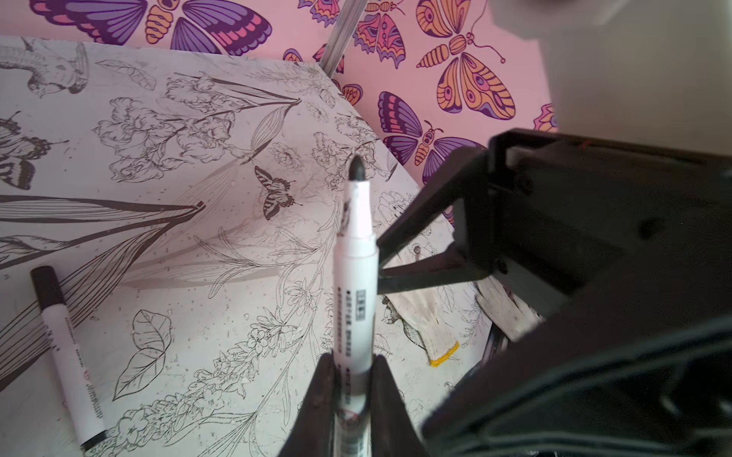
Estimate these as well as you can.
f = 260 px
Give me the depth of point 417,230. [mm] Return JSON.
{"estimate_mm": 113}
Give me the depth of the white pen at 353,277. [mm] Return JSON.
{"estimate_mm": 72}
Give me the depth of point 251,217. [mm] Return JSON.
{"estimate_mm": 348}
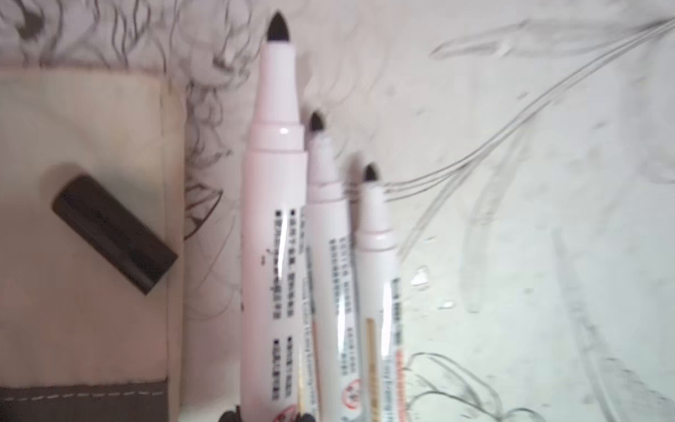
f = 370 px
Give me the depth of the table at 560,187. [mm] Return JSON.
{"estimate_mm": 146}
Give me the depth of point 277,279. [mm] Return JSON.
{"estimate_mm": 75}
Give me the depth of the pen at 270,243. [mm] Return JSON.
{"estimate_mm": 73}
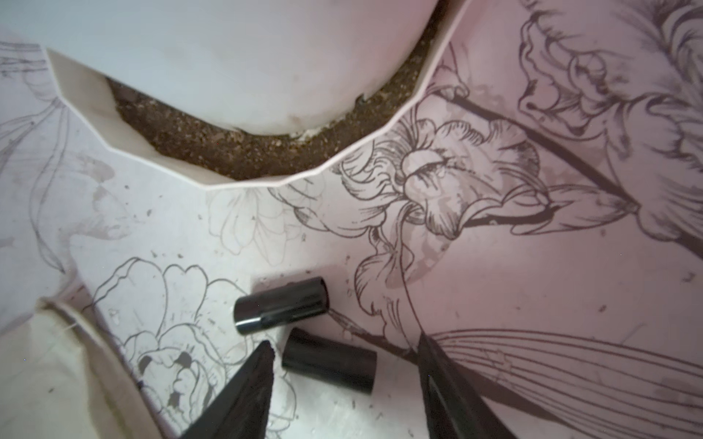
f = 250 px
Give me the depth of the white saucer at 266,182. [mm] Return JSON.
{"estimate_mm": 91}
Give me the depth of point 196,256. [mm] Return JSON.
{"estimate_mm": 106}
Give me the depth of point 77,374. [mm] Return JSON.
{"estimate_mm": 106}
